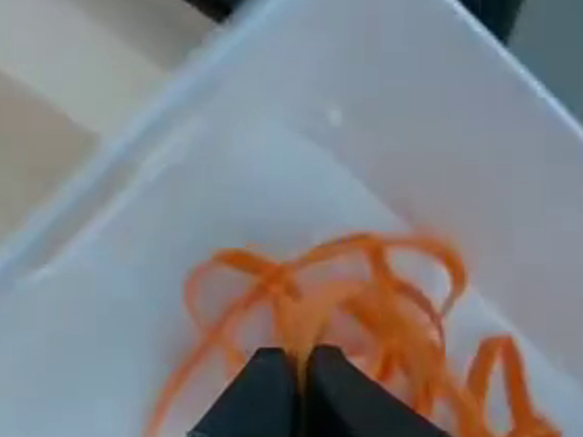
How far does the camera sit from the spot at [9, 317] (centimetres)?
18.4 cm or so.
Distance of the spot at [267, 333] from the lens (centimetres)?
Its depth is about 19.7 cm.
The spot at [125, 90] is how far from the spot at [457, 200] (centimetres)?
Straight line: 10.3 cm.
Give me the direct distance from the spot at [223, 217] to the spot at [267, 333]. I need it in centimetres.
About 3.7 cm apart.
